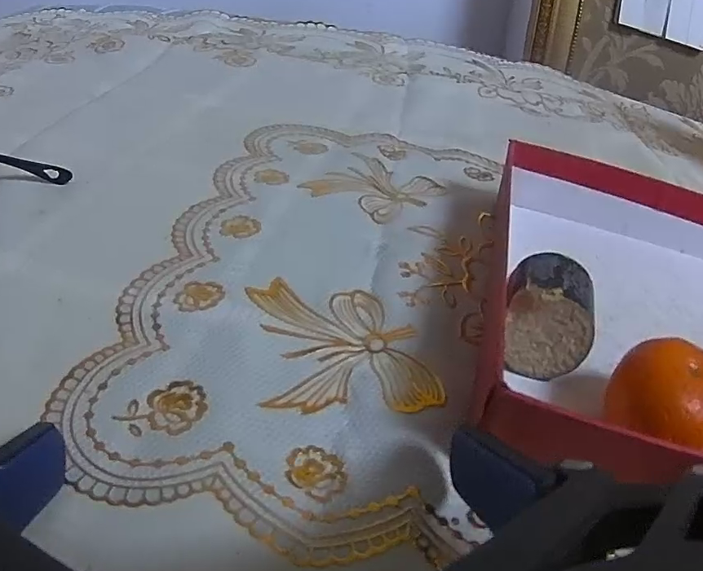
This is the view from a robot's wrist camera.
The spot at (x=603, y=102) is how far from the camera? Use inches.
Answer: 21.6 in
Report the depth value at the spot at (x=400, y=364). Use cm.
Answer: 20.1 cm
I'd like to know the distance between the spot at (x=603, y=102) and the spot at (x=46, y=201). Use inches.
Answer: 20.1 in
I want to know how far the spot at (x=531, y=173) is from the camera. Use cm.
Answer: 30.2 cm
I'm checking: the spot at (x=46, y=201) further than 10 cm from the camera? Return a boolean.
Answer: true
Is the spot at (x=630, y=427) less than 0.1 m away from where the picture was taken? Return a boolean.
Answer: false
